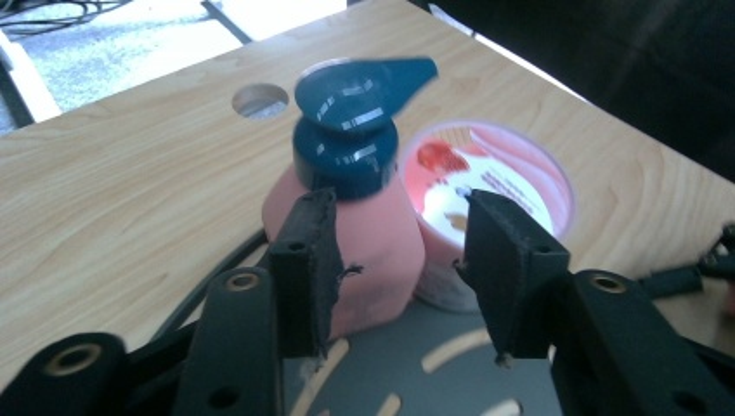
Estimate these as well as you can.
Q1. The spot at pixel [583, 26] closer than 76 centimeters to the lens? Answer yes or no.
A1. No

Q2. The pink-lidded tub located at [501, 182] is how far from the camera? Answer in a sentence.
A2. From the viewpoint of this photo, the pink-lidded tub located at [501, 182] is 20.1 centimeters away.

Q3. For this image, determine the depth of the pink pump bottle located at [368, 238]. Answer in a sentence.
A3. In this image, the depth of the pink pump bottle located at [368, 238] is roughly 14.9 centimeters.

